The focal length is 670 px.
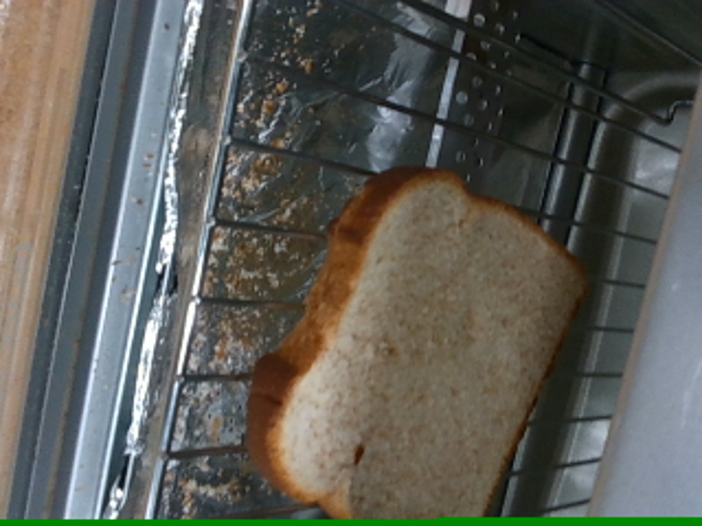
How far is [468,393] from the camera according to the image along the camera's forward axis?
19.4 cm

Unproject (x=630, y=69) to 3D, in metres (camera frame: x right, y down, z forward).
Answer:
(0.120, -0.085, 0.302)

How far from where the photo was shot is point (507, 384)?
0.669 ft

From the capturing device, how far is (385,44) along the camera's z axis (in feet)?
0.81

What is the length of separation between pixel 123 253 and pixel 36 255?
0.03 metres

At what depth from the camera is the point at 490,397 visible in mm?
200

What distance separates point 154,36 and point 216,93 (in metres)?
0.02

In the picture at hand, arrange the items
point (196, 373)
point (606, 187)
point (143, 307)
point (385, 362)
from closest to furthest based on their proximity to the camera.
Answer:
point (385, 362), point (143, 307), point (196, 373), point (606, 187)

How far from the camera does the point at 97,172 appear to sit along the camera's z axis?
0.19m

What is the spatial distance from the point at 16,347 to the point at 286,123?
0.11m

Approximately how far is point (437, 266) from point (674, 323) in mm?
87

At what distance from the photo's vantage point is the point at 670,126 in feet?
0.95

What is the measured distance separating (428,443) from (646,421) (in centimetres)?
10.3

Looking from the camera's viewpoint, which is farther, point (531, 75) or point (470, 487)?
point (531, 75)

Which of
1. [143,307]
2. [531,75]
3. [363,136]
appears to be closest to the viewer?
[143,307]

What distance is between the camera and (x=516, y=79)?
0.25m

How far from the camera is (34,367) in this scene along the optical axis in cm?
19.5

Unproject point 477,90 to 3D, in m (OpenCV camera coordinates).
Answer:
(0.041, -0.060, 0.239)

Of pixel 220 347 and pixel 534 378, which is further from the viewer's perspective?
pixel 220 347

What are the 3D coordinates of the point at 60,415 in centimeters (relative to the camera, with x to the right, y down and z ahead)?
(-8.8, 4.5, 19.7)

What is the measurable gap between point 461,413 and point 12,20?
0.529 ft

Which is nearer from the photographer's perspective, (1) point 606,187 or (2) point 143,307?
(2) point 143,307

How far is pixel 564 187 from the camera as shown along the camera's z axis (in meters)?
0.32
